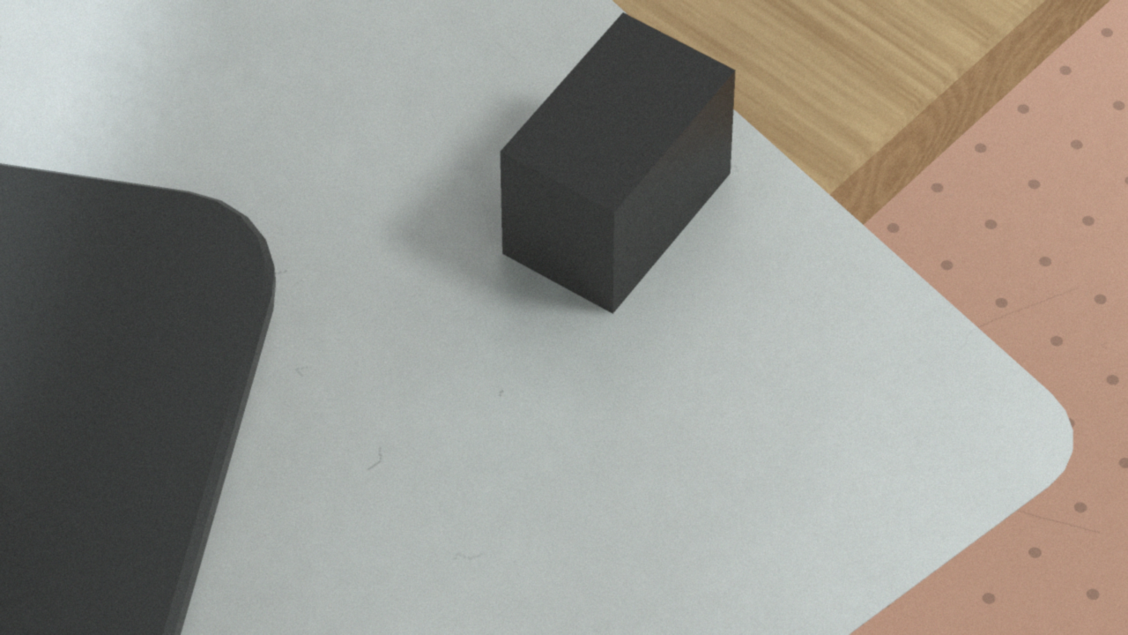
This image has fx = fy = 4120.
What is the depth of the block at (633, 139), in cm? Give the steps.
Real size ≈ 6.3 cm
Opposite edges: (527, 266), (705, 55)
Size in pixels = √((705 − 527)² + (266 − 55)²) = 276 px
Depth = focal length × real size ÷ size in pixels = 4120 × 6.3 ÷ 276 = 94.0 cm
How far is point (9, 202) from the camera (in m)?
0.950
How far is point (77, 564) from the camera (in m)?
0.891
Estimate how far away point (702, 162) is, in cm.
94.7
